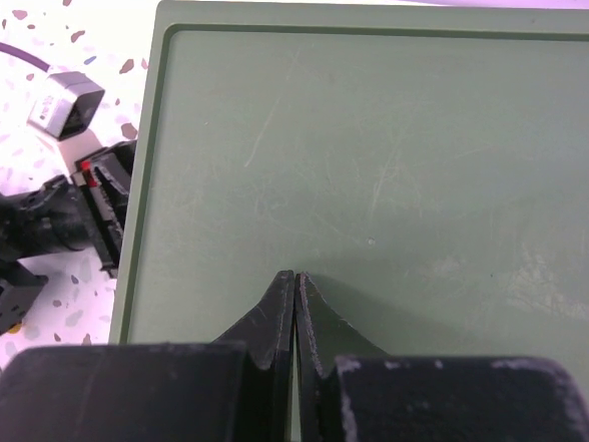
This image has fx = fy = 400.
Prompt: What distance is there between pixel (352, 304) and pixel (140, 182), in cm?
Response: 9.7 cm

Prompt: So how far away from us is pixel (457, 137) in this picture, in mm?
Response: 141 mm

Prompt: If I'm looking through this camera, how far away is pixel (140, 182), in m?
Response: 0.161 m

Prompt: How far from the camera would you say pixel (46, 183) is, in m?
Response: 0.338 m

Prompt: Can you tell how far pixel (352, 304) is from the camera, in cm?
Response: 14.3 cm

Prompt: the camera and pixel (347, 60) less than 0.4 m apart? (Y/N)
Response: Y

